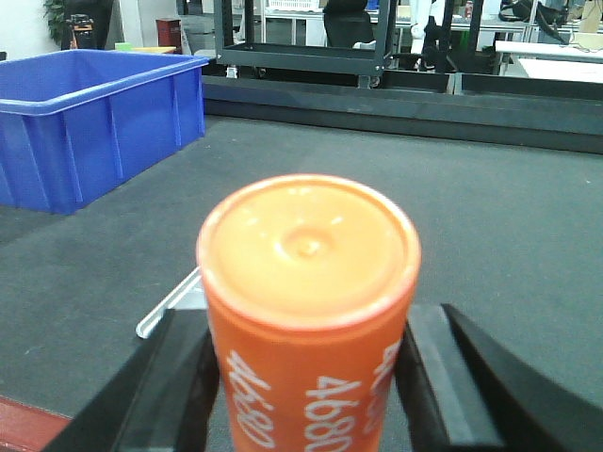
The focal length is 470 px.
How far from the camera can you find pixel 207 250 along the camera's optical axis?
0.089 meters

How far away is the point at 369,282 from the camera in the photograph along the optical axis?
8.3 cm

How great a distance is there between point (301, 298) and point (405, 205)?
0.688 metres

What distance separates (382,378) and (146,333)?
400 mm

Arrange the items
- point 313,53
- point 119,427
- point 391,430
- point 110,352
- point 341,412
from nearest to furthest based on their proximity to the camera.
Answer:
1. point 119,427
2. point 341,412
3. point 391,430
4. point 110,352
5. point 313,53

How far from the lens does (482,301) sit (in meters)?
0.529

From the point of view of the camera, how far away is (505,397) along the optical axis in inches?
3.03

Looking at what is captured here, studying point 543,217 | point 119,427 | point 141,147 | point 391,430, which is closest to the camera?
point 119,427

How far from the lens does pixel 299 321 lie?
0.254 feet

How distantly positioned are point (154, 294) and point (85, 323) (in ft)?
0.248

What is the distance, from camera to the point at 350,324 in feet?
0.258

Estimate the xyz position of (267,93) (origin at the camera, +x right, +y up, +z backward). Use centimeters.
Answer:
(-8.6, 28.8, -114.5)

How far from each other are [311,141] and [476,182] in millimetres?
362

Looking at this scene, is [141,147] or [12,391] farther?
[141,147]

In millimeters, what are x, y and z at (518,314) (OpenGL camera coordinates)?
(233, -113, -509)

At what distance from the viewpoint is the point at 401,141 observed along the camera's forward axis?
1.033 metres

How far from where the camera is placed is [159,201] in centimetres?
75.0

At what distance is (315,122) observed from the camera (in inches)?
44.64

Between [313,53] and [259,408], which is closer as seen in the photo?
[259,408]

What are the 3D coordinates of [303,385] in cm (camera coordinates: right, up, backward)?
(0.0, -3.2, -8.5)

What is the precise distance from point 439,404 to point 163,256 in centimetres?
56.1

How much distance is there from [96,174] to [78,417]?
72.9cm

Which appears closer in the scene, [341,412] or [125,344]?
[341,412]
